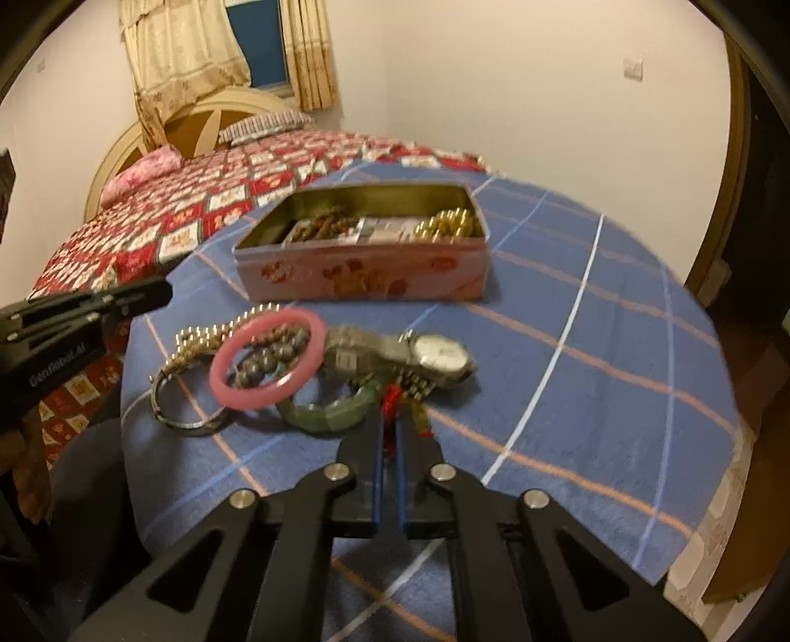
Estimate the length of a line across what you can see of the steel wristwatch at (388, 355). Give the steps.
Real size ~ 7.7 cm
Opposite edges: (325, 349), (475, 364)
Size in pixels = sqrt((475 - 325)**2 + (364 - 349)**2) = 151 px
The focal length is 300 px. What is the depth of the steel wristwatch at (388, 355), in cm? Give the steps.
Distance from the camera = focal length * real size / size in pixels = 300 * 7.7 / 151 = 15.3 cm
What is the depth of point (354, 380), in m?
0.150
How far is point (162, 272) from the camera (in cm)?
39.0
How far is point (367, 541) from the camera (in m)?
0.102
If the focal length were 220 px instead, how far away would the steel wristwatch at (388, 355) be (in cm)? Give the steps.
Distance from the camera = focal length * real size / size in pixels = 220 * 7.7 / 151 = 11.2 cm
